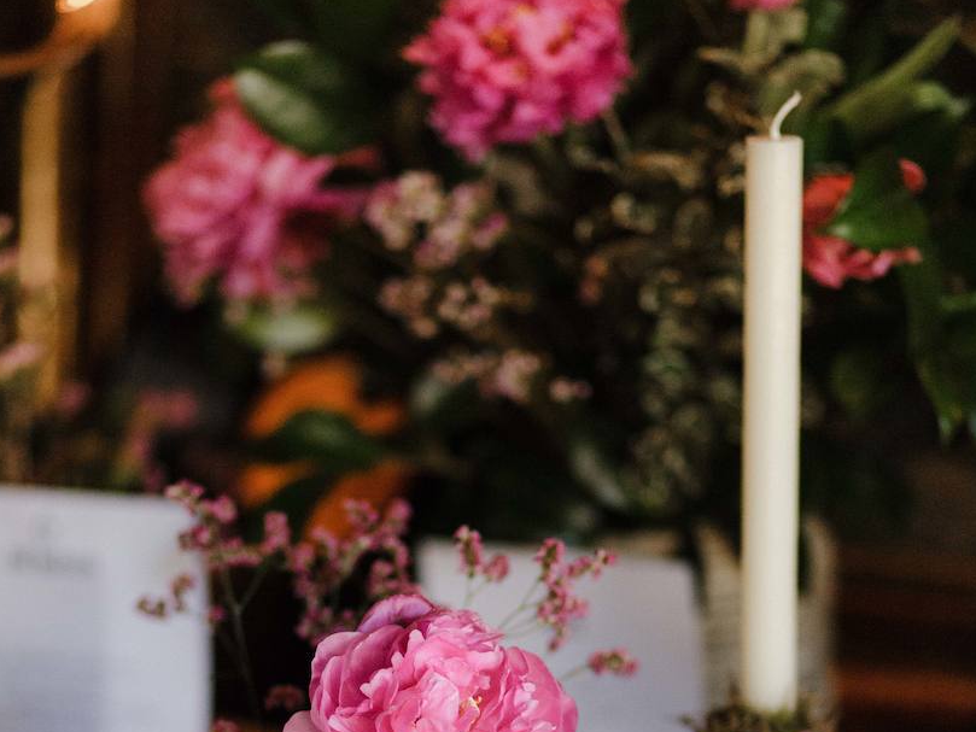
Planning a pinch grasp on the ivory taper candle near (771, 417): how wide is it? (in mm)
19 mm
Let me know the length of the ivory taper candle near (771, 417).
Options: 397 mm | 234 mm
234 mm
